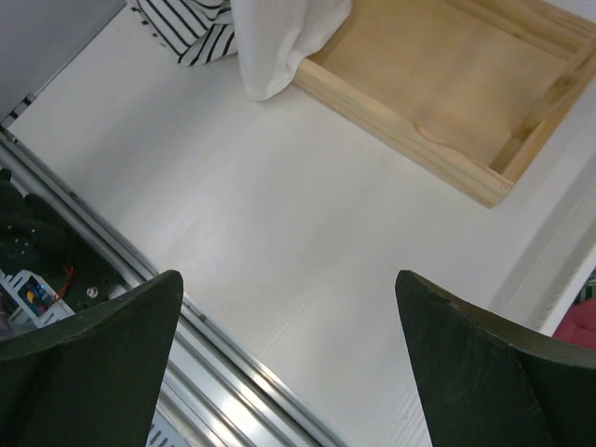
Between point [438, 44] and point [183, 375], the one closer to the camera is point [183, 375].
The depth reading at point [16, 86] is fifty-nine centimetres.
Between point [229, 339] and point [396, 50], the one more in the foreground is point [229, 339].
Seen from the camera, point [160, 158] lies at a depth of fifty-one centimetres.
